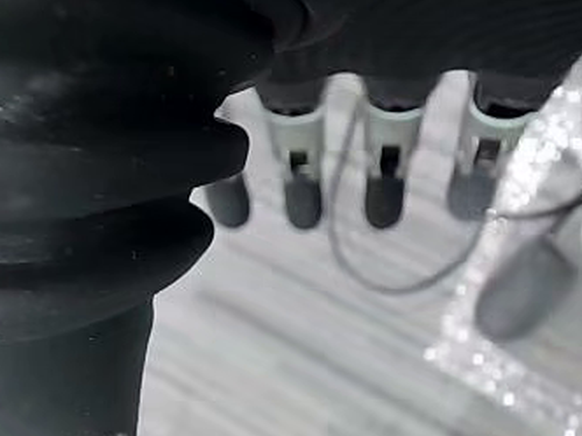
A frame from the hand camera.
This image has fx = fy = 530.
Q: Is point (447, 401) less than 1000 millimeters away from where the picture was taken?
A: yes
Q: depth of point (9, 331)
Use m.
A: around 0.057 meters
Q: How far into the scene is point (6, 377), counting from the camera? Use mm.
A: around 61 millimeters
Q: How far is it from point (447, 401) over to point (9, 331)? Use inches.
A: around 22.1 inches
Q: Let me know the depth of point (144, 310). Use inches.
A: around 3.0 inches
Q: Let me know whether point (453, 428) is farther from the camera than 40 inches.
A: no
